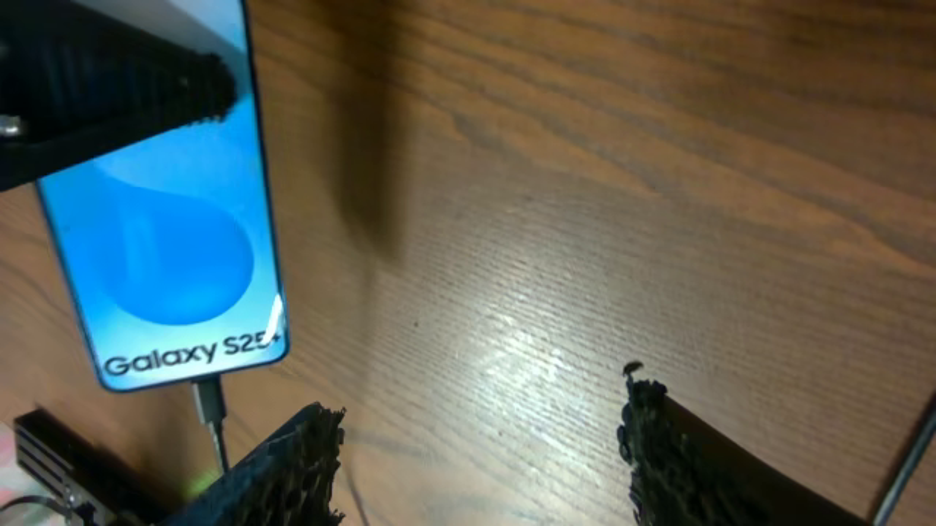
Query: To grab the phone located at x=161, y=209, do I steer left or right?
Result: Left
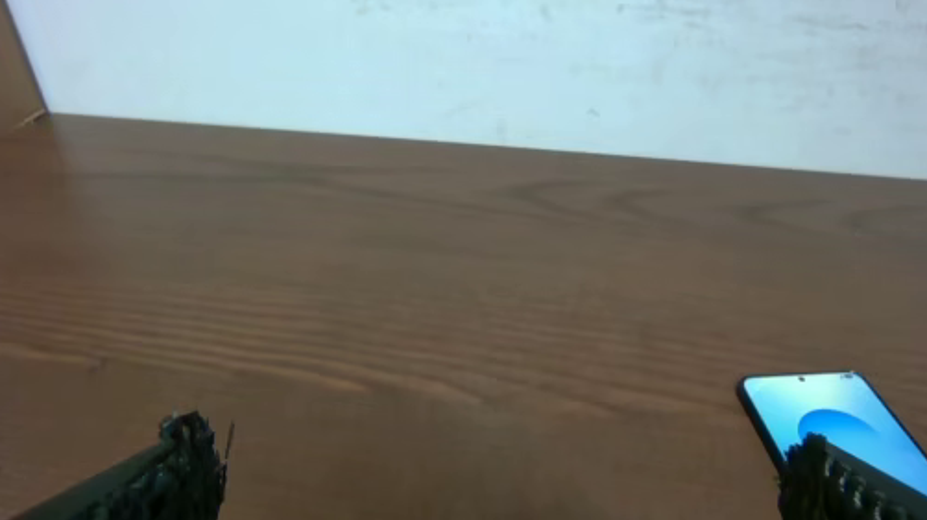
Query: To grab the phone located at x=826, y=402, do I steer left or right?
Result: Right
